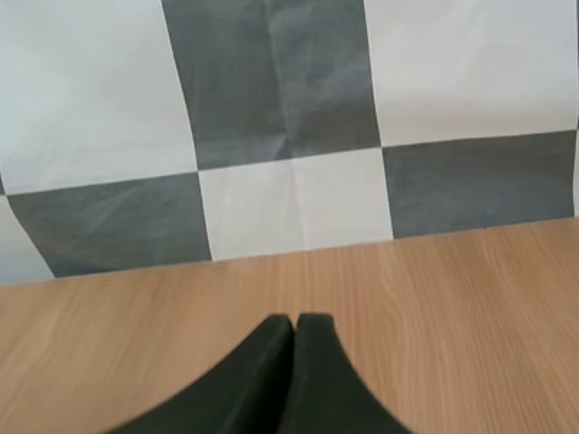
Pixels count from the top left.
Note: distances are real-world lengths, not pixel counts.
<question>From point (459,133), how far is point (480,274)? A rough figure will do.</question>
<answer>~0.11 metres</answer>
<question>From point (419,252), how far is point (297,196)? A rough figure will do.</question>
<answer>~0.11 metres</answer>
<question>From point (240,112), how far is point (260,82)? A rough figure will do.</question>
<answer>~0.03 metres</answer>
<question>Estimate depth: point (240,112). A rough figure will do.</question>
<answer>~0.46 metres</answer>
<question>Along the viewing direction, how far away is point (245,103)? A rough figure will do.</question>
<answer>~0.45 metres</answer>
